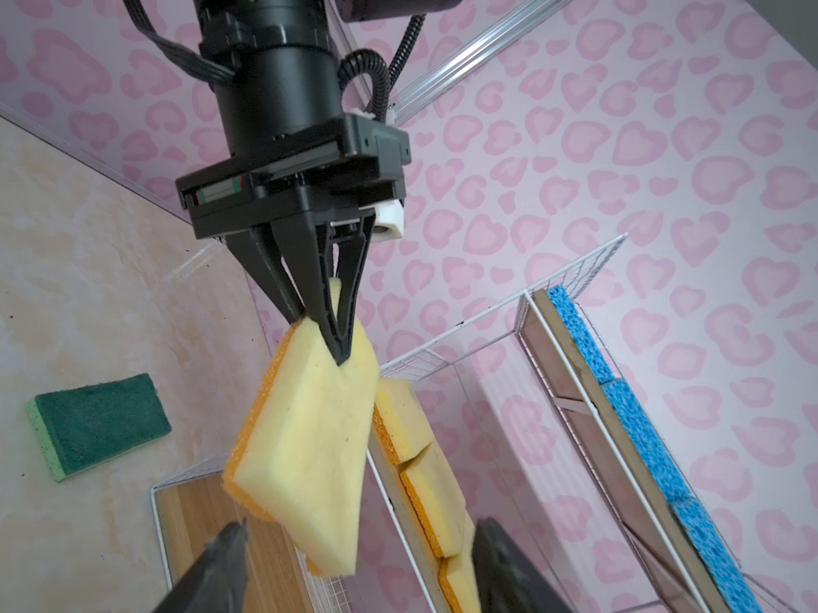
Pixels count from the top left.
**Question:** After a left-right flip of the picture, where would the pale yellow sponge located at (x=430, y=483) sit relative to the green sponge located at (x=94, y=421): right or left?
(A) right
(B) left
**Answer:** (B)

**Question:** If the arm carries something sideways from the pale yellow sponge located at (x=430, y=483) to the green sponge located at (x=94, y=421), which direction does it move across the picture, left or right?
(A) left
(B) right
**Answer:** (A)

